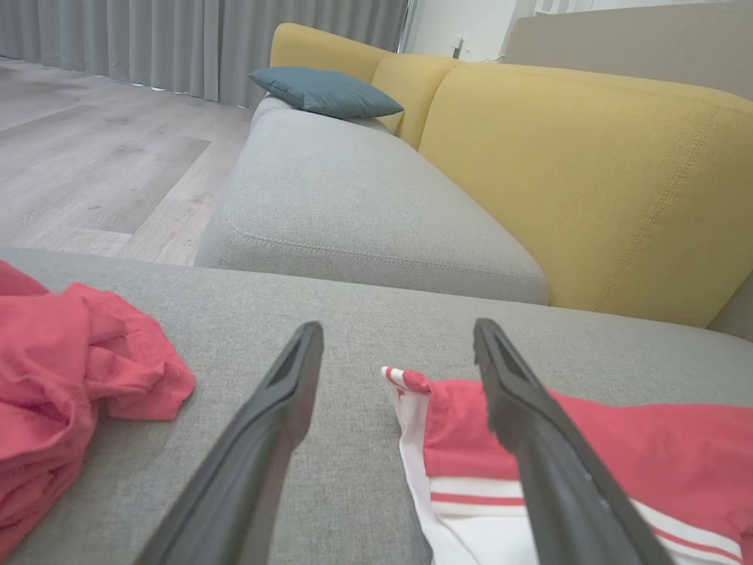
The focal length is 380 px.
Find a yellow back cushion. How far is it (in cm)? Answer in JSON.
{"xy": [634, 173], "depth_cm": 57.9}
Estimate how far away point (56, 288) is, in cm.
26.6
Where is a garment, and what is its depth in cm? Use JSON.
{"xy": [13, 351], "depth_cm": 13.6}
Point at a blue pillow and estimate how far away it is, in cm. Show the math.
Pixel: (327, 92)
Edges: (249, 75), (403, 109)
Apparent size = sqrt((403 - 249)^2 + (109 - 75)^2) = 158 px
True size ≈ 64.9 cm
Depth = focal length * true size / apparent size = 380 * 64.9 / 158 = 156.1 cm
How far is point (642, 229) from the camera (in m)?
0.576
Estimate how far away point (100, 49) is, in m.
2.743
